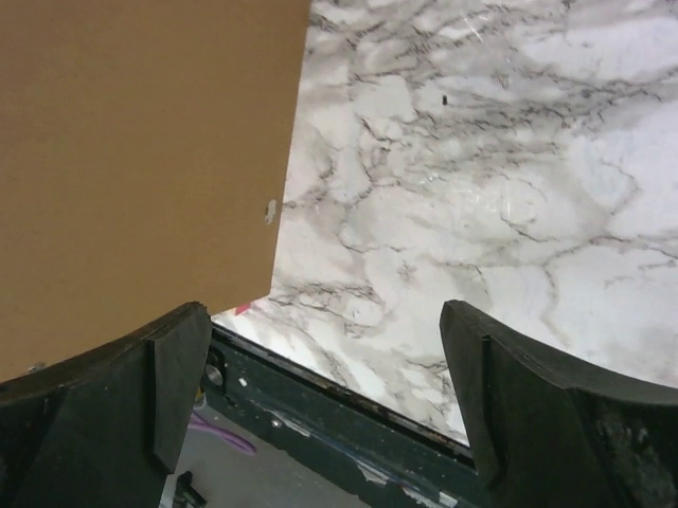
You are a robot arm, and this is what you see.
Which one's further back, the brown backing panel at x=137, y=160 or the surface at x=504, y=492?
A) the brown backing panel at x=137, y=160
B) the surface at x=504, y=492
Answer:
A)
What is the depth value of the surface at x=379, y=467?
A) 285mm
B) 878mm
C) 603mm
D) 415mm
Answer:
D)
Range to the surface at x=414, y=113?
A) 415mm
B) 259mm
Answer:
B)
